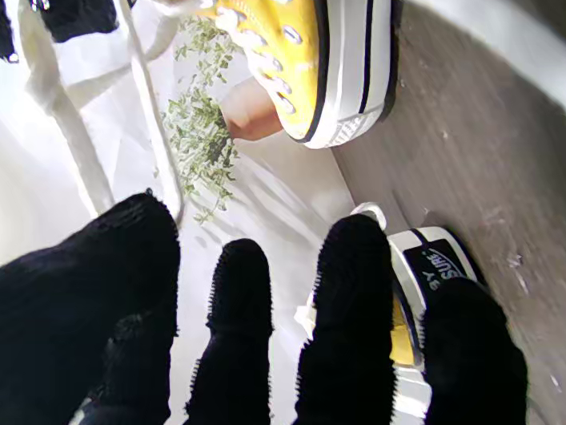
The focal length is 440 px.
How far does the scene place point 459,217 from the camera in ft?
0.587

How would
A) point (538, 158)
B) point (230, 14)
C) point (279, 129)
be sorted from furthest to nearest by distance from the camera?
point (279, 129) > point (230, 14) > point (538, 158)

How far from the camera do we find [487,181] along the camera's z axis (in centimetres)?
14.1

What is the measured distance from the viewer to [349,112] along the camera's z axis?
202mm

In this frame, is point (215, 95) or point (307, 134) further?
point (215, 95)

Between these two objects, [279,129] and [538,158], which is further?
[279,129]

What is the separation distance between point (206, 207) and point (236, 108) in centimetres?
12.9

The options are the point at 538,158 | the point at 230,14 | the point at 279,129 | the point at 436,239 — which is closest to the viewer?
the point at 538,158

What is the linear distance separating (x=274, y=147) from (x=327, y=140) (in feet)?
1.010

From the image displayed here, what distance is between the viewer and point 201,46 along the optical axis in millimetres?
564

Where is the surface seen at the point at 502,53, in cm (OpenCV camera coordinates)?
(4.8, -3.5, 10.7)

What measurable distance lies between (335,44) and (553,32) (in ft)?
0.267

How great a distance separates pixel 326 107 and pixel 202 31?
43.4 cm

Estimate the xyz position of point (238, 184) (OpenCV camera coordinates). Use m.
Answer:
(-0.055, -0.034, 0.532)

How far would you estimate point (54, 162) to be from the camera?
0.570 meters

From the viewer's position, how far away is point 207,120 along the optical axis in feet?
1.804

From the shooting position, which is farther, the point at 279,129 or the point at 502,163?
the point at 279,129

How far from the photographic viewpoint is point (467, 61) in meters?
0.124

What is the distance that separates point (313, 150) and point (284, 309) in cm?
18.7

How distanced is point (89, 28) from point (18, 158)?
52.4 centimetres

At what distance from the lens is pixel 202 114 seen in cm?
55.2

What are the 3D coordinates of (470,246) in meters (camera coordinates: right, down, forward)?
(0.071, 0.013, 0.181)

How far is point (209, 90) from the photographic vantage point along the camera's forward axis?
555 mm
